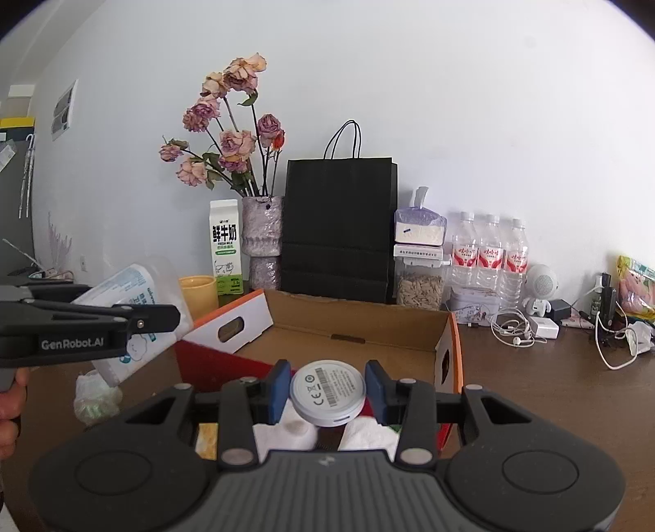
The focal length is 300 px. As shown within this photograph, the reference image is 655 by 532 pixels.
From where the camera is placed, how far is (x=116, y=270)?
3.821 ft

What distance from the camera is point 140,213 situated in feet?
3.33

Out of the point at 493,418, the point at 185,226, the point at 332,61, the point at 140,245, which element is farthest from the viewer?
the point at 140,245

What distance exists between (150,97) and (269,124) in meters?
0.79

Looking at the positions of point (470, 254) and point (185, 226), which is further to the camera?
point (185, 226)

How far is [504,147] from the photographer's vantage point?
568mm

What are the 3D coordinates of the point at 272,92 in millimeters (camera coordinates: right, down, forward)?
(-158, -579, 717)

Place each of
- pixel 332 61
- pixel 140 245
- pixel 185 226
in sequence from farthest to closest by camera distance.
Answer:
pixel 140 245
pixel 185 226
pixel 332 61

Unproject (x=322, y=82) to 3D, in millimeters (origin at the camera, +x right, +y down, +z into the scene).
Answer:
(-15, -568, 666)

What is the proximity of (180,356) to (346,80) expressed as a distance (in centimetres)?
73.8

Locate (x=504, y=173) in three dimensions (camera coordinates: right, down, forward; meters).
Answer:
(0.414, -0.286, 0.586)

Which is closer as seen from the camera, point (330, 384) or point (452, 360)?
point (330, 384)

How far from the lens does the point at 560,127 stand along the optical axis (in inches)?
19.40

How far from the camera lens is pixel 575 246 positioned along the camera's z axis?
1.836 ft

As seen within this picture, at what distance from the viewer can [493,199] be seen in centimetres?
61.4

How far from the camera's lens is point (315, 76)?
2.187 feet

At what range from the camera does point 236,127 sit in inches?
30.55

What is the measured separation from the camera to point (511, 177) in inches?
22.90

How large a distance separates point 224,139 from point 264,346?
1.457 ft

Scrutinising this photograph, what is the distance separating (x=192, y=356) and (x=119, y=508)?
0.32 m

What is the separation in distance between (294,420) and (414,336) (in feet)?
0.99

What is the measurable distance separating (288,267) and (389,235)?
0.833 ft
